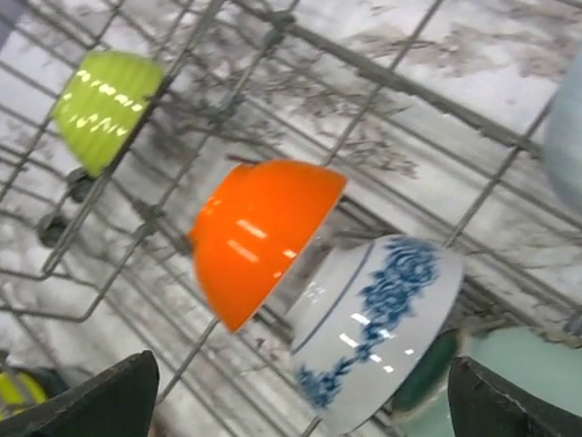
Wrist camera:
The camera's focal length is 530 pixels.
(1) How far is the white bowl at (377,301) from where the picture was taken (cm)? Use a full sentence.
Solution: The depth of the white bowl at (377,301) is 24.0 centimeters.
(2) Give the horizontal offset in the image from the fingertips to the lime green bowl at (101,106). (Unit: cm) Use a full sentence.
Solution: With respect to the gripper tips, the lateral displacement of the lime green bowl at (101,106) is 15.0 centimeters to the left.
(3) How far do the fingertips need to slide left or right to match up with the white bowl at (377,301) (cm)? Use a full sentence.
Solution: The off-center distance of the white bowl at (377,301) from the gripper centerline is 3.2 centimeters to the right.
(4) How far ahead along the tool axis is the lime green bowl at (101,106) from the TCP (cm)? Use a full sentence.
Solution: Along the gripper's pointing direction, the lime green bowl at (101,106) lies ahead of the fingertips by 27.0 centimeters.
